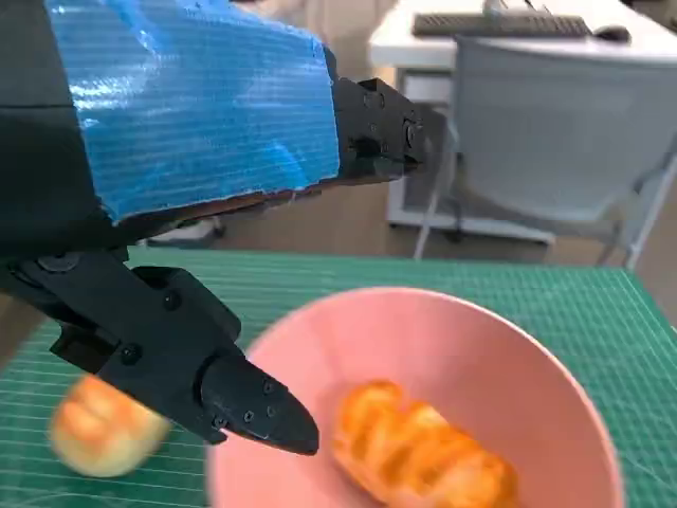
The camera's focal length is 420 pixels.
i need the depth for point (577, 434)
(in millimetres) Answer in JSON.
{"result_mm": 217}
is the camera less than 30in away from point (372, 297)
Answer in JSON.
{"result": true}
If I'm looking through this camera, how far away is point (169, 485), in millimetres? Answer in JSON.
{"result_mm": 281}
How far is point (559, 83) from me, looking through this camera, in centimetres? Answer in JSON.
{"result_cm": 78.6}
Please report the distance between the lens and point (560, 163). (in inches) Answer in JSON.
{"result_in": 35.1}
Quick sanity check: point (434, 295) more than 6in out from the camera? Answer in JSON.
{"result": true}
